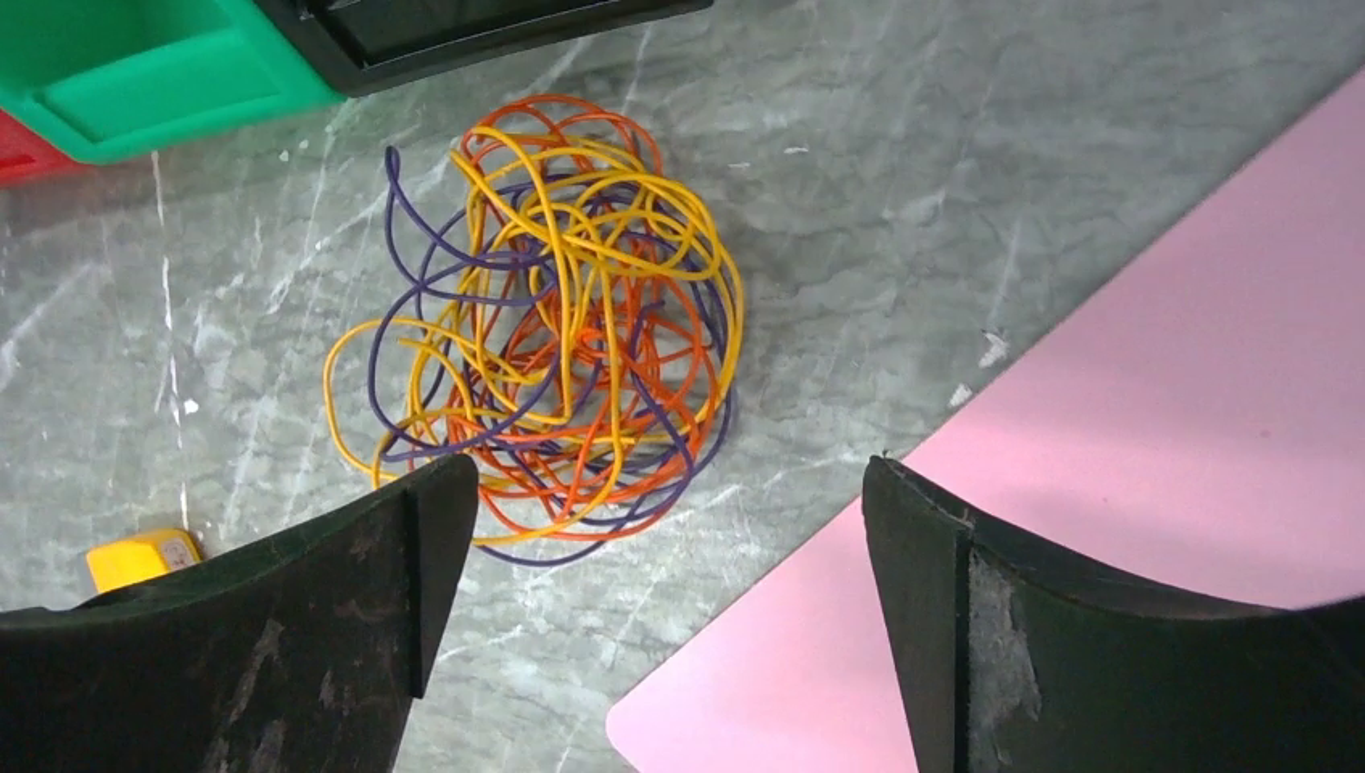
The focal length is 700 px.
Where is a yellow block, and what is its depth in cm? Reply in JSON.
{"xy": [144, 556], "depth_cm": 29.9}
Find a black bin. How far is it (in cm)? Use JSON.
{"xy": [377, 44], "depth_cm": 19.6}
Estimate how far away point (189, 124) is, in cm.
23.1
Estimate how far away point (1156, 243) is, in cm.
17.6
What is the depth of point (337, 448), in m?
0.28
